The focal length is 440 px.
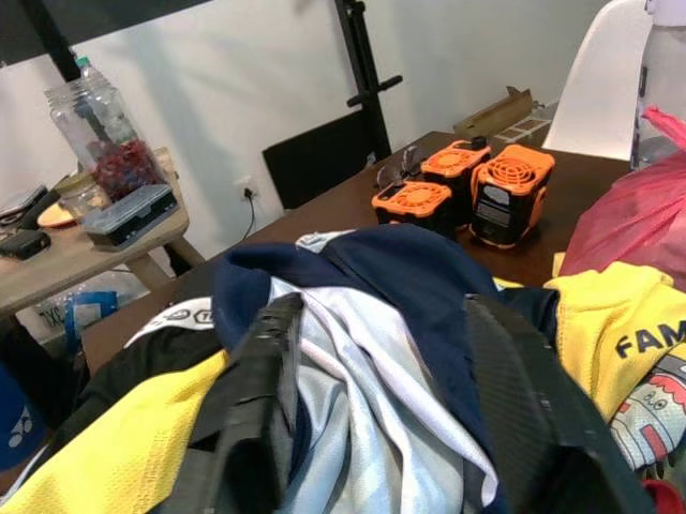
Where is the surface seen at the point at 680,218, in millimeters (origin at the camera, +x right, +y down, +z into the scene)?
(211, -19, 268)

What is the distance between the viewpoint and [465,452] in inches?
7.12

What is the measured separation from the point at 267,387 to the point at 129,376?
7.50 inches

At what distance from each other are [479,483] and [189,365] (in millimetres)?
151

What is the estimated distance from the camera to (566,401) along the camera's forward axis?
0.072m

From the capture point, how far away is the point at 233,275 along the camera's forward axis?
0.247 meters

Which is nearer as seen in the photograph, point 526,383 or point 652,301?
point 526,383

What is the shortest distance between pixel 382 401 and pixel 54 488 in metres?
0.131

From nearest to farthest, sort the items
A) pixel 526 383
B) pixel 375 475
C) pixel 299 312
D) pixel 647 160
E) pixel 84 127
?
pixel 526 383 < pixel 299 312 < pixel 375 475 < pixel 647 160 < pixel 84 127

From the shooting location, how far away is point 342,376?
0.659 ft

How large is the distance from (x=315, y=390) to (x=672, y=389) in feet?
0.501

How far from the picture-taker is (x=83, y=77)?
765mm

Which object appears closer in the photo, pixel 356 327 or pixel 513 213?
pixel 356 327

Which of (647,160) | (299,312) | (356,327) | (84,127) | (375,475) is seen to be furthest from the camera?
(84,127)

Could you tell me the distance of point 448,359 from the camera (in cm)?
21.7

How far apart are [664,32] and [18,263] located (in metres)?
1.027

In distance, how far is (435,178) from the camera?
475mm

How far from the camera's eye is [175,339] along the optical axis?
9.92 inches

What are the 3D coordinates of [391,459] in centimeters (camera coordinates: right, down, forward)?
(2.1, 8.7, 17.8)

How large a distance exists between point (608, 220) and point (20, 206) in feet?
3.769

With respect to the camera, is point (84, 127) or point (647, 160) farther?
point (84, 127)

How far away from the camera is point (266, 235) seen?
66.4cm

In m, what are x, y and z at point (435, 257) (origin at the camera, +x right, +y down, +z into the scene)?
(0.058, 0.005, 0.268)
